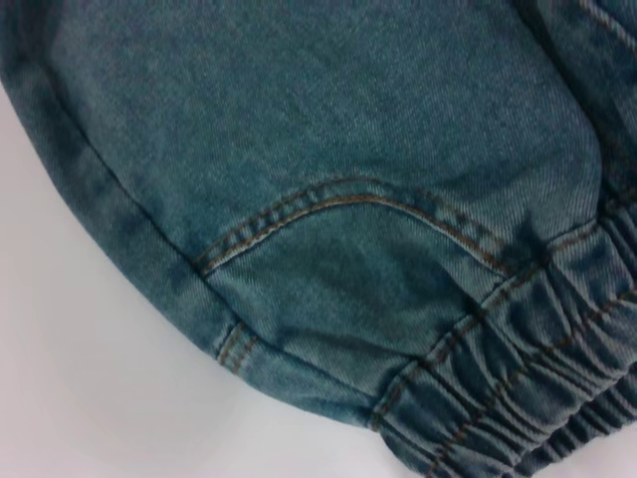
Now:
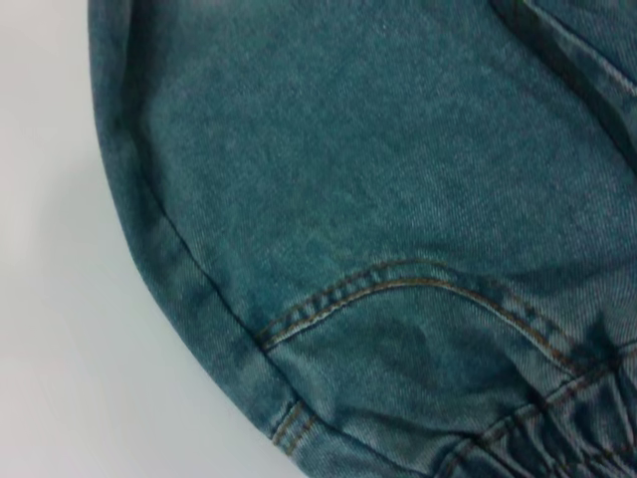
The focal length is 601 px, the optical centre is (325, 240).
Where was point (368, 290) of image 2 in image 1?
[306, 210]
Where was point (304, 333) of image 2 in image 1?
[241, 256]
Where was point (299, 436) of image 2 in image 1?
[241, 357]
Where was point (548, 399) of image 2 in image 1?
[483, 304]
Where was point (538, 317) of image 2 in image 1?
[469, 222]
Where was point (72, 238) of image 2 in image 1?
out of view
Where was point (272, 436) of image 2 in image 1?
[216, 357]
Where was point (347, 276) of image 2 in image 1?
[284, 197]
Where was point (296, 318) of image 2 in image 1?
[233, 242]
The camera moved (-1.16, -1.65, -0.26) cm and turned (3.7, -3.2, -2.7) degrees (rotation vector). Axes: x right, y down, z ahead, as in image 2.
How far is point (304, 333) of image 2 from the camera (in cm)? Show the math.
Same point in image 1: (241, 256)
Lens distortion: small
Without the rotation = (241, 256) rotated by (-3.7, 3.2, 2.7) degrees = (273, 292)
Parallax in y = 292 - 333 = -41 px
Pixels from centre = 292 - 240 = 52 px
Depth = (focal length × move down - pixels from centre × move ahead) / parallax = (601 × (-1.65) - 52 × (-0.26)) / (-41) = (-991.65 - (-13.52)) / (-41) = -978.13 / (-41) = 23.9 cm
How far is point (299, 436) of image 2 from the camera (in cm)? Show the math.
Same point in image 1: (241, 357)
Lens distortion: small
Without the rotation = (241, 357) rotated by (-3.7, 3.2, 2.7) degrees = (268, 394)
Parallax in y = 394 - 436 = -42 px
Pixels from centre = 394 - 240 = 154 px
Depth = (focal length × move down - pixels from centre × move ahead) / parallax = (601 × (-1.65) - 154 × (-0.26)) / (-42) = (-991.65 - (-40.04)) / (-42) = -951.61 / (-42) = 22.7 cm
